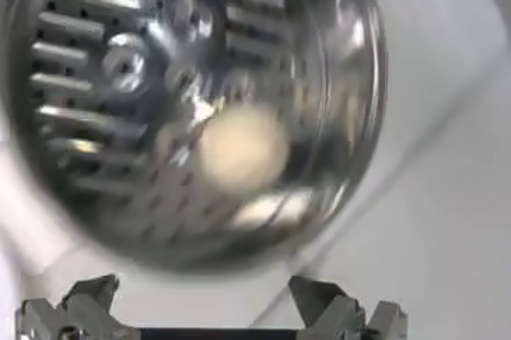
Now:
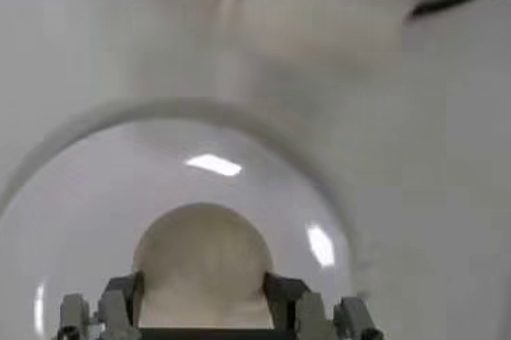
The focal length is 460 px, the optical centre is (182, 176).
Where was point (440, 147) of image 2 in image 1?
[232, 283]
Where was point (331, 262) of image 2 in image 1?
out of view
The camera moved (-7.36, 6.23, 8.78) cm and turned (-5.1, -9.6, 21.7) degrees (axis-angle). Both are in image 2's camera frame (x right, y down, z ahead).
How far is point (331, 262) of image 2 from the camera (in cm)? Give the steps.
Match in image 1: out of view, so can't triangulate
Depth by eye ≈ 43.2 cm
